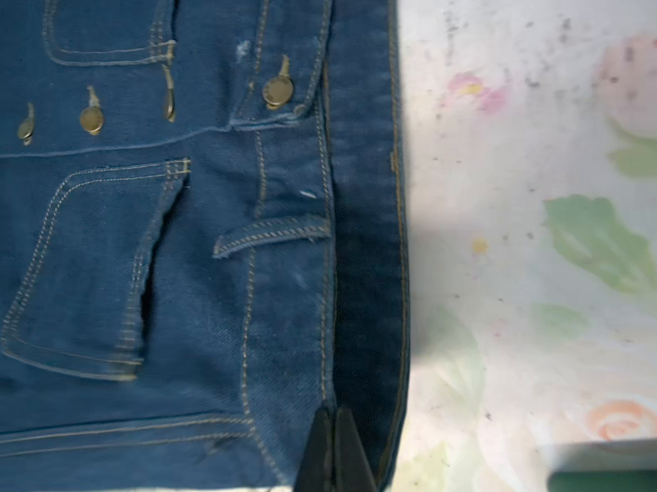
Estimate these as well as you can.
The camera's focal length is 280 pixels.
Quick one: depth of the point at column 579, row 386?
approx. 12.9 cm

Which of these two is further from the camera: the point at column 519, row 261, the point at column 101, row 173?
the point at column 101, row 173

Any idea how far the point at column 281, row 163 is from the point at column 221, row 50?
approx. 7.2 cm

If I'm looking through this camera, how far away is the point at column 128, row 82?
approx. 18.0 cm

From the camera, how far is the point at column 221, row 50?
approx. 16.2 cm

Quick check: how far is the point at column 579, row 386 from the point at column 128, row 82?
approx. 29.1 cm

